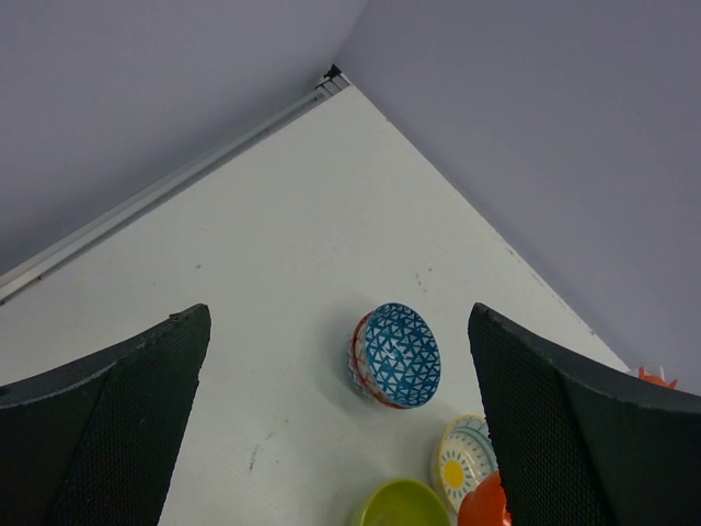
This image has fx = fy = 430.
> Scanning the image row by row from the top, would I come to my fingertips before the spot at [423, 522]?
yes
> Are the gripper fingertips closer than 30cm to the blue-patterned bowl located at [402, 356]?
no
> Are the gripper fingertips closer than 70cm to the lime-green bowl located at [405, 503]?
yes
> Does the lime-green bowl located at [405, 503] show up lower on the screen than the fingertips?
yes
